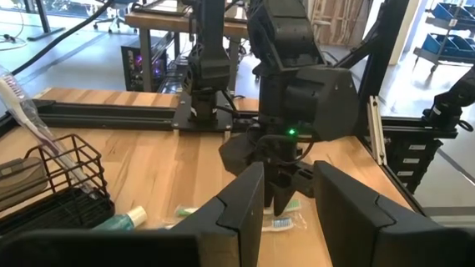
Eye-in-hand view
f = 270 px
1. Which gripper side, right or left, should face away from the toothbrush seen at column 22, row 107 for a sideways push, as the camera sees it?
right
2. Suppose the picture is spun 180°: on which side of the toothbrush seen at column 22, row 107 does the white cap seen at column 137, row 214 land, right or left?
left
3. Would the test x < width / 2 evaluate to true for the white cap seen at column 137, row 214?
yes
